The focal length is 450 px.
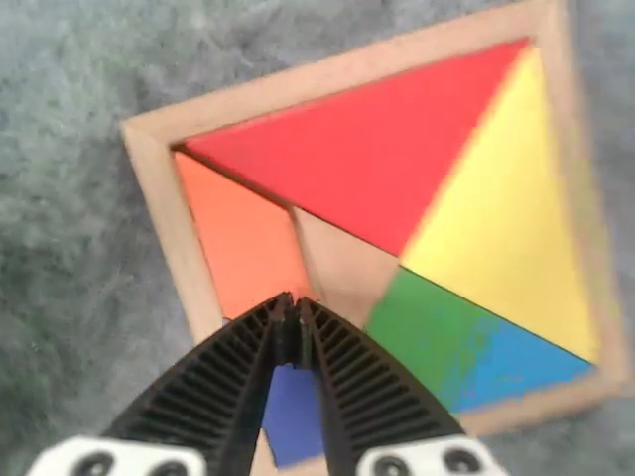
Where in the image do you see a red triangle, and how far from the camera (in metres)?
[367,170], 0.130 metres

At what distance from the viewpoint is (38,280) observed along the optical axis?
137 millimetres

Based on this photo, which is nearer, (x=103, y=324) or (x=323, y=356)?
(x=323, y=356)

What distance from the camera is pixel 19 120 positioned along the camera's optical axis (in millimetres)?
132

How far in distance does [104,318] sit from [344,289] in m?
0.07

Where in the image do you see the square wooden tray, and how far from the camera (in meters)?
[328,73], 0.129 meters

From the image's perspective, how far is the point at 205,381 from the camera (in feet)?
0.30

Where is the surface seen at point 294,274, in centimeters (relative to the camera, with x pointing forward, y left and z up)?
(13.4, 0.5, -1.2)

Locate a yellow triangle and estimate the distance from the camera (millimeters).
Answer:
[505,208], 132 millimeters

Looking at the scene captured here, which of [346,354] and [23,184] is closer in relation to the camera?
[346,354]

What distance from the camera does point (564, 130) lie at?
5.32 inches

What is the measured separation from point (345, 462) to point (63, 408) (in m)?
0.11

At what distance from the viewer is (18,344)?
0.14 meters

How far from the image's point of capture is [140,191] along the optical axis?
134 millimetres

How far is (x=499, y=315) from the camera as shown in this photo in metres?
0.14

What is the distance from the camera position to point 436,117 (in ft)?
0.42

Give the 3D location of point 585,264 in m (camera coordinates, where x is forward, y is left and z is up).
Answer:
(0.133, -0.081, -0.009)

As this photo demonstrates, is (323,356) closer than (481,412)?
Yes

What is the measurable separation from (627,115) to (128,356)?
17.0 cm

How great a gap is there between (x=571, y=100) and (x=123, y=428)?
0.472ft
